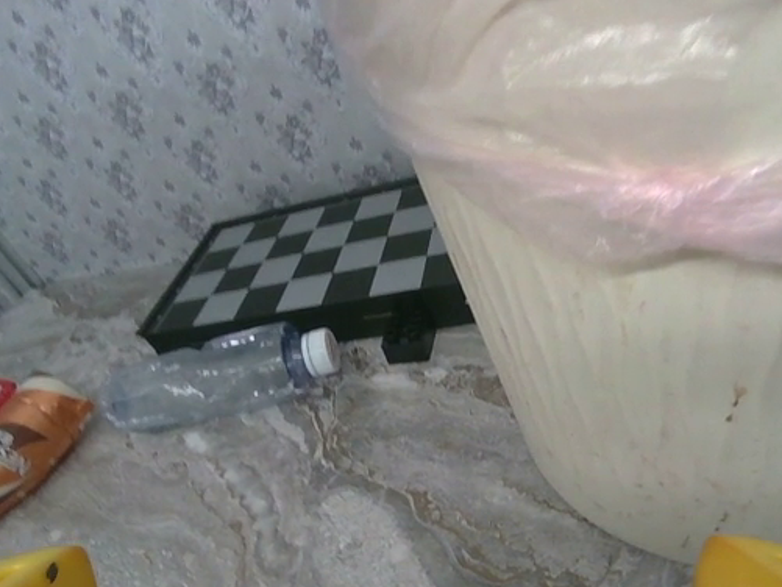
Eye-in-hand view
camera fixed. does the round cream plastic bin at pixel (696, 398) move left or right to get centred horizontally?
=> left
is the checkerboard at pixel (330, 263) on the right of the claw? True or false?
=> False.
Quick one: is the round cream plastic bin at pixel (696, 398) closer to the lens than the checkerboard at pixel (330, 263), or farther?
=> closer
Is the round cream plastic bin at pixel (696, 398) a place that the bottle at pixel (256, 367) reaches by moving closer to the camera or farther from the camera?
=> closer
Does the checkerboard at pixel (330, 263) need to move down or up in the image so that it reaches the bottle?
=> down
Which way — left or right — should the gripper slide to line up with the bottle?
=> left
